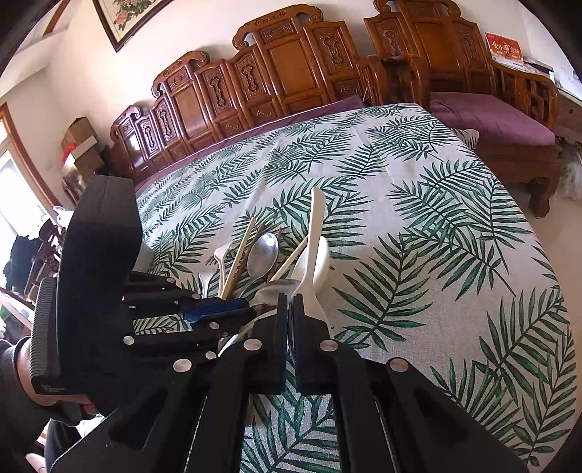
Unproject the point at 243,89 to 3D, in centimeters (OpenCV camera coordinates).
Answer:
(-26.2, -88.3, 102.7)

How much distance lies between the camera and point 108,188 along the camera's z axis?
72 millimetres

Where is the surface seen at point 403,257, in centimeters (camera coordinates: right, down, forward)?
(10.1, 1.0, 18.1)

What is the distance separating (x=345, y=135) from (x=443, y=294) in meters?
0.351

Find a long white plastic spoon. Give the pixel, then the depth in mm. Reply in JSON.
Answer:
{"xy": [314, 233], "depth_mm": 162}

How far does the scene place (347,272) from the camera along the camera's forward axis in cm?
19.4

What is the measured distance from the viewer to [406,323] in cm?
14.3

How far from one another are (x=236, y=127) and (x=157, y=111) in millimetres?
690

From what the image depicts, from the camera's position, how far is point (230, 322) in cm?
15.9

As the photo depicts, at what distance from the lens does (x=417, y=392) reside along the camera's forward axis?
0.173 ft

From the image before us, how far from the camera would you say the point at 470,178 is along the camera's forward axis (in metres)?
0.206

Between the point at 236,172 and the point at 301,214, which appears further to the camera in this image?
the point at 236,172

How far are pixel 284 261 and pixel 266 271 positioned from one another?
0.022 meters

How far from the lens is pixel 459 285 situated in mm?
141

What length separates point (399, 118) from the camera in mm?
376

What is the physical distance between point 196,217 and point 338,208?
252mm

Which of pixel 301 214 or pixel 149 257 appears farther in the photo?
pixel 149 257

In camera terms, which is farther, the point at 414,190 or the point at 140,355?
the point at 414,190
